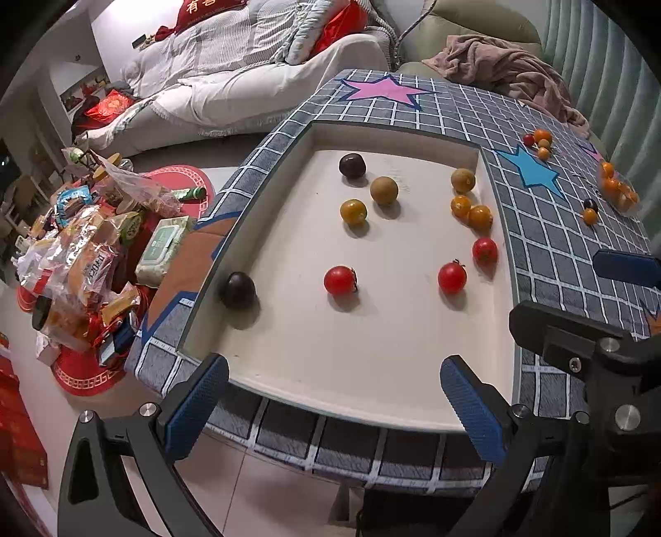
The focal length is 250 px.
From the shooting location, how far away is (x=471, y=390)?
0.07m

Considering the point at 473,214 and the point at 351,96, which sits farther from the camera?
the point at 351,96

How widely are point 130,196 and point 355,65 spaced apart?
864mm

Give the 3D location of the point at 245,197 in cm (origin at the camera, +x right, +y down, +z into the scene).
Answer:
(-9.2, -8.9, 24.4)

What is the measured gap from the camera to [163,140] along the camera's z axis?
119.6cm

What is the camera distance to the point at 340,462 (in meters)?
0.12

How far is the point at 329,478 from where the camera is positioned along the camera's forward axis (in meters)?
0.12

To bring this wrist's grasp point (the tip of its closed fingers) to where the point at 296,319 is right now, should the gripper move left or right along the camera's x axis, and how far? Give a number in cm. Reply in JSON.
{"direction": "left", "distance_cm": 2.6}

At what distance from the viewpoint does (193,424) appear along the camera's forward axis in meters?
0.07

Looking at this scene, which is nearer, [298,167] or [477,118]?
[298,167]

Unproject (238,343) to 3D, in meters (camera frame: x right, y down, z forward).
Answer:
(-0.067, 0.043, 0.168)

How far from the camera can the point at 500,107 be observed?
0.38m

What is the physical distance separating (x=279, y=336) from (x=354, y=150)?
0.23 m

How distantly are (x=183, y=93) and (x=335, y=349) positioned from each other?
63.18 inches

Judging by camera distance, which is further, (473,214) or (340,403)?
(473,214)

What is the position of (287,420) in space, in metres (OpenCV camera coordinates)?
(-0.029, 0.085, 0.140)

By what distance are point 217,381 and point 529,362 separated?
20.5 centimetres

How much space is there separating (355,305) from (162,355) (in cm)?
15.8

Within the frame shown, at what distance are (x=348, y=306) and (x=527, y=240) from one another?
0.19 metres

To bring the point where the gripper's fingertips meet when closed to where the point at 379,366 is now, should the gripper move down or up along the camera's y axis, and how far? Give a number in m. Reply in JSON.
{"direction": "down", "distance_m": 0.019}

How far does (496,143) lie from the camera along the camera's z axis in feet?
0.96

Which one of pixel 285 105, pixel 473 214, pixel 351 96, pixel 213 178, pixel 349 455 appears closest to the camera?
pixel 349 455

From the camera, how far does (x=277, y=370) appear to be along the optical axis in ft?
0.52

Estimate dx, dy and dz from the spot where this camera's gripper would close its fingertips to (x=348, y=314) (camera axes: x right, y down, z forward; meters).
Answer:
(0.010, -0.013, 0.043)

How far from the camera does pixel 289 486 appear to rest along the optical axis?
20.31 inches

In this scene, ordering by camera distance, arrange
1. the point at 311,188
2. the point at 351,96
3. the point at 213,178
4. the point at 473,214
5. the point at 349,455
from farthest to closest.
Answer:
the point at 213,178
the point at 351,96
the point at 311,188
the point at 473,214
the point at 349,455

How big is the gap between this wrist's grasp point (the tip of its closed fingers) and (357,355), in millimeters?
35
